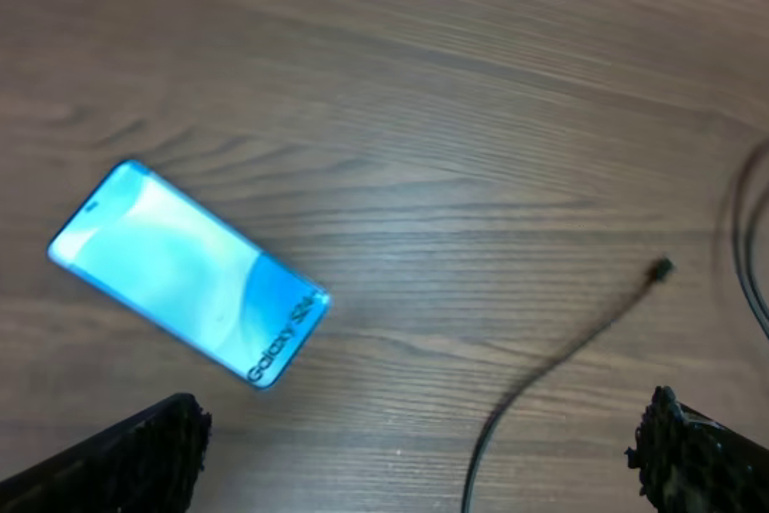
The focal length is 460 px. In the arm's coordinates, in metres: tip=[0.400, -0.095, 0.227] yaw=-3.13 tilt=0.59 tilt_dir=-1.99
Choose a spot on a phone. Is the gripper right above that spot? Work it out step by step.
Phone: pixel (141, 242)
Going straight down, the gripper lands at: (337, 328)
Offset right in the picture ≈ -0.121 m
Offset up in the picture ≈ 0.054 m
Picture right, in the arm's axes = (cos(yaw), sin(yaw)) = (cos(-3.13), sin(-3.13)) = (-1.000, -0.012)
Picture up, in the arm's axes = (-sin(yaw), cos(yaw)) = (0.012, -1.000)
Move = offset right × picture right + offset up × picture up = -0.121 × (-1.000, -0.012) + 0.054 × (0.012, -1.000) = (0.122, -0.053) m
New position = tip + move = (0.400, -0.095) + (0.122, -0.053) = (0.522, -0.148) m
Length of the move = √(0.122² + (-0.053)²) = 0.133 m
Lined up (within 0.02 m)? 0.133 ≥ 0.02, so no
